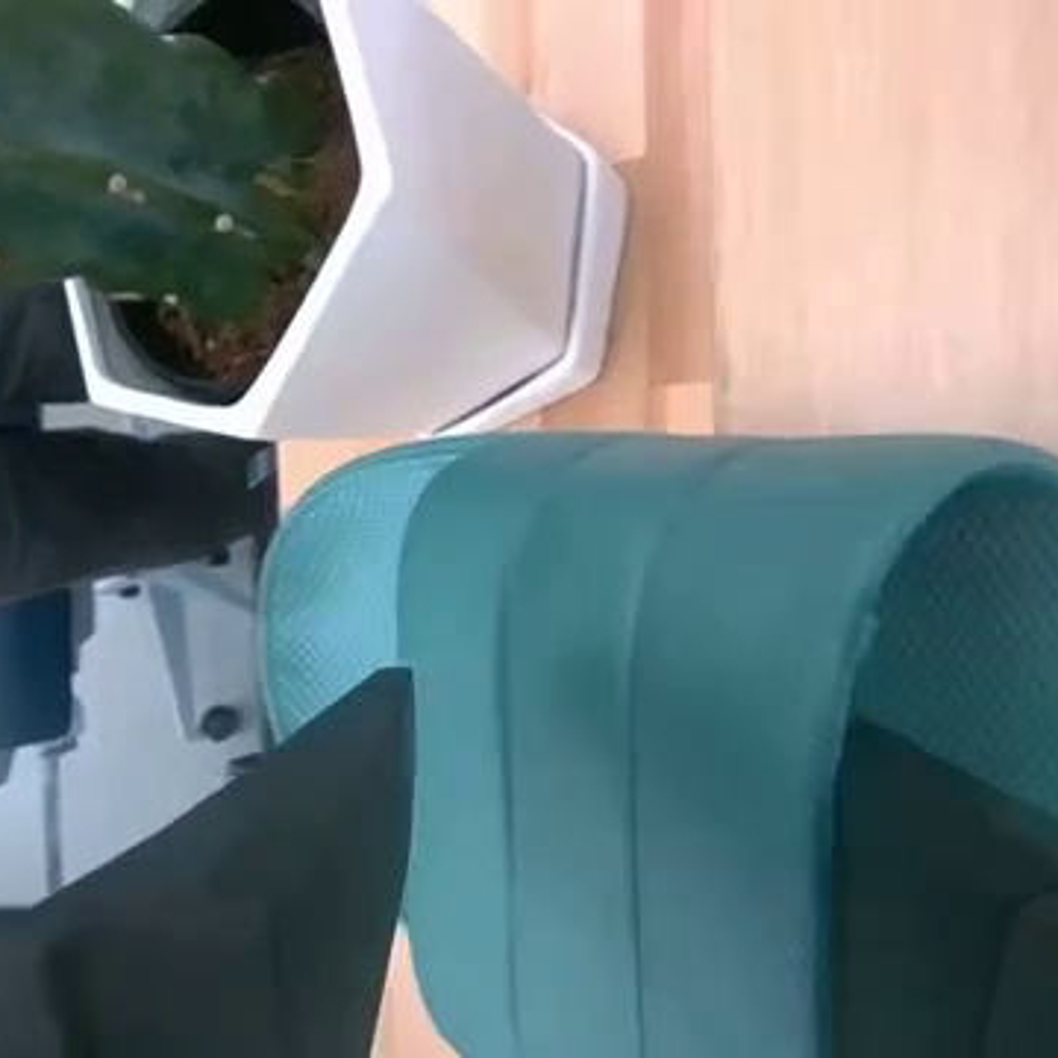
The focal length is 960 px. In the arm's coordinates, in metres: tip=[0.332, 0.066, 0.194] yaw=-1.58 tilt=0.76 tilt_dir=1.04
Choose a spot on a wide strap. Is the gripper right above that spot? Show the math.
Wide strap: pixel (650, 706)
Where the gripper would land: (608, 691)
Offset right in the image ≈ 0.006 m
Offset up in the image ≈ -0.001 m
Image right, in the arm's axes = (cos(yaw), sin(yaw)) = (cos(-1.58), sin(-1.58)) = (-0.009, -1.000)
Image up, in the arm's axes = (-sin(yaw), cos(yaw)) = (1.000, -0.009)
Move = offset right * image right + offset up * image up = 0.006 * (-0.009, -1.000) + (-0.001) * (1.000, -0.009) = (-0.001, -0.006) m
New position = tip + move = (0.332, 0.066) + (-0.001, -0.006) = (0.331, 0.060) m
Distance to move = sqrt((-0.001)^2 + (-0.006)^2) = 0.006 m
Lined up (within 0.02 m)? 0.006 < 0.02, so yes
